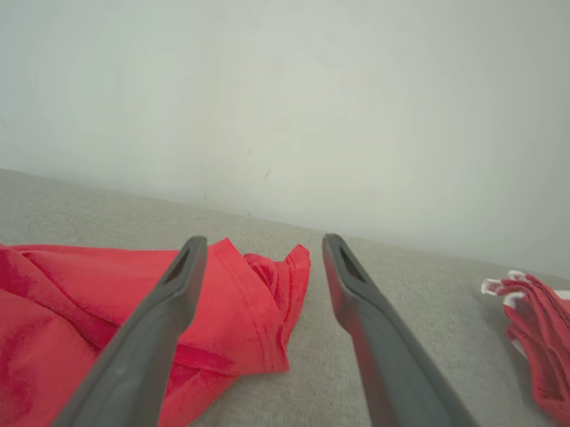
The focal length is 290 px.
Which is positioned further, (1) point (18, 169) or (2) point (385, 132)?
(1) point (18, 169)

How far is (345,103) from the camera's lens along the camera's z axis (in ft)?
1.392

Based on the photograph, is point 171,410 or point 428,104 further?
point 428,104

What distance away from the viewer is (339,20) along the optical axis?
1.258 ft

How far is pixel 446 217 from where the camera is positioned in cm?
46.3

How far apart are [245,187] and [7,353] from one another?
1.333 ft

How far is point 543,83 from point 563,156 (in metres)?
0.104

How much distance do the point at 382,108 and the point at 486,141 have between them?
0.486 ft

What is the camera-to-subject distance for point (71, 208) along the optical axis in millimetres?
347

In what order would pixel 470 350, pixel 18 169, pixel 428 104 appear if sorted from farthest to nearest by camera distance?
pixel 18 169, pixel 428 104, pixel 470 350

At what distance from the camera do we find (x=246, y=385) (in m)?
0.180

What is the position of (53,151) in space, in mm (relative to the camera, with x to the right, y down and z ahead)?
(-472, -127, 570)

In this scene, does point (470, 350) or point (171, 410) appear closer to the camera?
point (171, 410)

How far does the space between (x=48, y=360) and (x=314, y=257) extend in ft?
0.779

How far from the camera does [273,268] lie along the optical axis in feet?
0.761

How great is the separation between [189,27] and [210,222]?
287 millimetres

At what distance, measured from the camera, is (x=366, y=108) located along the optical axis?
42.2 cm

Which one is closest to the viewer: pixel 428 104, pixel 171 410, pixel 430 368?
pixel 430 368

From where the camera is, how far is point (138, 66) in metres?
0.460

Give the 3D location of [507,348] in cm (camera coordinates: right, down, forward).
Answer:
(18.3, 11.1, 23.0)

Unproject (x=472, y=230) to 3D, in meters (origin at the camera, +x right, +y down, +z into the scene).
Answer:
(0.297, 0.027, 0.463)

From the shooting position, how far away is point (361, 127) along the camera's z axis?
43.4 centimetres

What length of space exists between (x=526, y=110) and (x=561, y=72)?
2.04 inches
